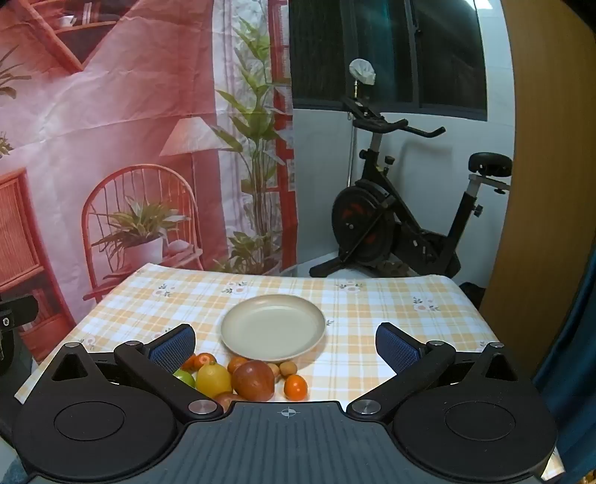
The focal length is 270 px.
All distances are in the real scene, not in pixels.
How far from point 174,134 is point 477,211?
1.21 meters

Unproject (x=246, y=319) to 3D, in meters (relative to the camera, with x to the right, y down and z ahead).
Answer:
(-0.076, 0.120, 0.547)

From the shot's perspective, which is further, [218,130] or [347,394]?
[218,130]

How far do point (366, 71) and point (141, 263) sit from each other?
1.72 meters

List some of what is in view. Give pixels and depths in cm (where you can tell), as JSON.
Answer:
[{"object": "printed pink backdrop", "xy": [111, 148], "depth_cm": 64.8}, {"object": "yellow lemon", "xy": [213, 379], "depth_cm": 35.1}, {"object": "green fruit", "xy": [185, 378]}, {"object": "cream plate", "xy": [274, 327], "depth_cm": 52.8}, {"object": "checked tablecloth", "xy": [372, 317], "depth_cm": 54.3}, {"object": "red-brown apple", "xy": [254, 379], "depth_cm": 34.8}]

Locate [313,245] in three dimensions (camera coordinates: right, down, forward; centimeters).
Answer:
(19.4, -10.2, 185.4)

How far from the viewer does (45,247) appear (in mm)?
576

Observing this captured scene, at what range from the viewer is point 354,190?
4.958 feet

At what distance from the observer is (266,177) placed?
1.11 m

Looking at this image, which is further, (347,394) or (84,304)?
(84,304)

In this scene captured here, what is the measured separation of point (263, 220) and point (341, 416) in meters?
1.14

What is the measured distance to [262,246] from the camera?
120.4 cm

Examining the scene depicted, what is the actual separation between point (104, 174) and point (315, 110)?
1.30 metres

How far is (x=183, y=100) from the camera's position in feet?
2.48

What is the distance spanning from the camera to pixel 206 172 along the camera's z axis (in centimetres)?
91.5

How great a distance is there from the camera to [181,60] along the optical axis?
0.69m

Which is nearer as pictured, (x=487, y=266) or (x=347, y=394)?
(x=347, y=394)

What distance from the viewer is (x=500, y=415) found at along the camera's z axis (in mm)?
41
